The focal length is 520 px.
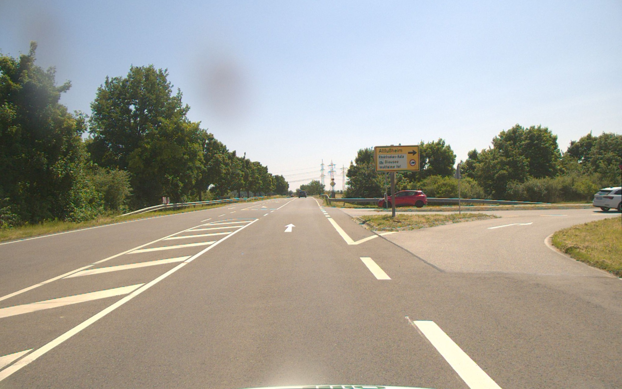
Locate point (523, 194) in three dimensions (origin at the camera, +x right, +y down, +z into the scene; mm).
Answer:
(25543, 322, 64448)

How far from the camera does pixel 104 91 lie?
4641cm

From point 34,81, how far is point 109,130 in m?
17.0

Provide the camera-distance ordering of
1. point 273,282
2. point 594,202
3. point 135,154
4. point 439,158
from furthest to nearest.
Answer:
point 439,158 → point 135,154 → point 594,202 → point 273,282

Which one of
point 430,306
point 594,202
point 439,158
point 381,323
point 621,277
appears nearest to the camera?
point 381,323

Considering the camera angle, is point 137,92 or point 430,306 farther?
point 137,92

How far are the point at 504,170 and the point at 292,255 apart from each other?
59.4 meters

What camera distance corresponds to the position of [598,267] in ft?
35.5

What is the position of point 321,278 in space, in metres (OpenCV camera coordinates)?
(0.10, 1.49, 9.34)

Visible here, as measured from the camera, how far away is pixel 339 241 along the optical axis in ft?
51.9

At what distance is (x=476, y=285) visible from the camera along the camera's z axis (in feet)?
28.4

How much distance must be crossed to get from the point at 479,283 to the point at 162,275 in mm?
5591

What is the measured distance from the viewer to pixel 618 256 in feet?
39.3

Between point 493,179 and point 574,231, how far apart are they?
173 ft

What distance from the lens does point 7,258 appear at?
39.6 feet

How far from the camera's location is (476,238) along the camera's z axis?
672 inches

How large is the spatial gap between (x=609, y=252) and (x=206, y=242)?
35.6 feet

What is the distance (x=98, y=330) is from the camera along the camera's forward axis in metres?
5.78

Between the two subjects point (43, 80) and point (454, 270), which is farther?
point (43, 80)

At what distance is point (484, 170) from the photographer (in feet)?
226

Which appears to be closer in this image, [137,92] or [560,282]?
[560,282]

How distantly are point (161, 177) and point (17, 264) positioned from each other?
36330 mm

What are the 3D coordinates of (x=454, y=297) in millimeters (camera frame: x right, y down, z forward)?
(2058, 1509, 7783)
